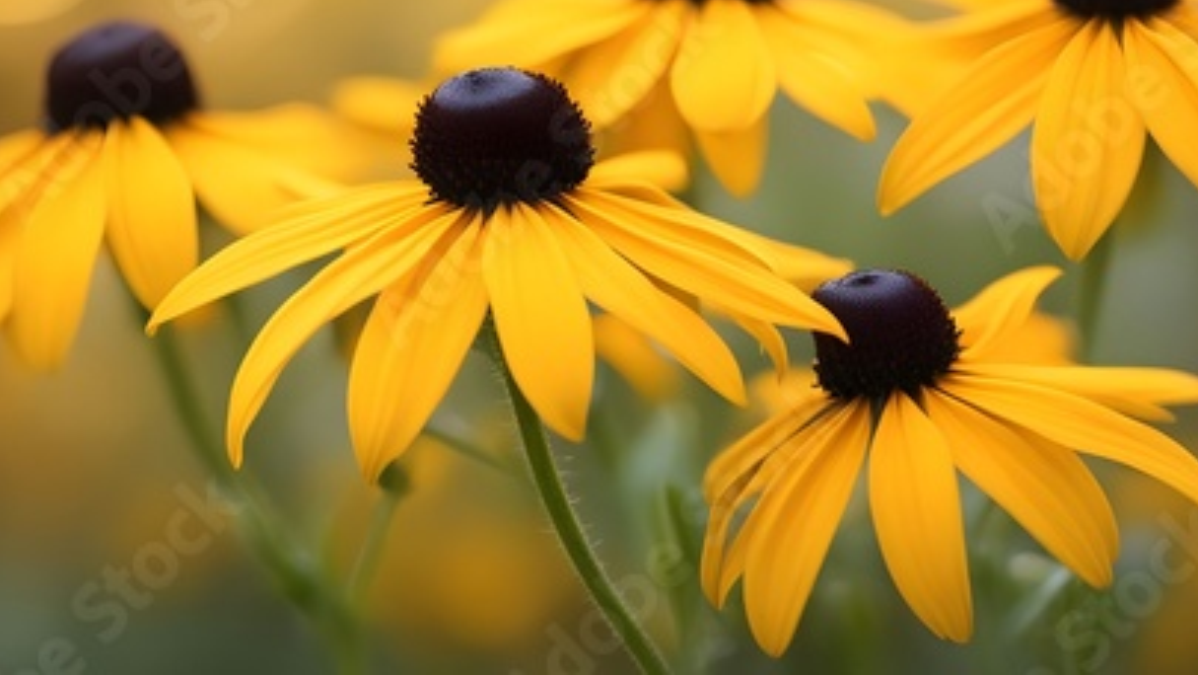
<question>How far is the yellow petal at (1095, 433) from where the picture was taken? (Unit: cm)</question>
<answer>It's about 32.2 cm away.</answer>
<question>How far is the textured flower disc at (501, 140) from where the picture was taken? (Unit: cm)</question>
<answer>It's about 33.9 cm away.</answer>
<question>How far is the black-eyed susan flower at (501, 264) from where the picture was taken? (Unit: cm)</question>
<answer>It's about 32.1 cm away.</answer>
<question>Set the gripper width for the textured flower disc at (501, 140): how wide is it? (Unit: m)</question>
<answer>Maybe 0.018 m.</answer>
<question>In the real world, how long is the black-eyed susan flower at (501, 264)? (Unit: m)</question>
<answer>0.065 m end to end.</answer>
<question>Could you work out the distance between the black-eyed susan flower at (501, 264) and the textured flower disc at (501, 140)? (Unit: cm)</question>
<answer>About 2.2 cm apart.</answer>
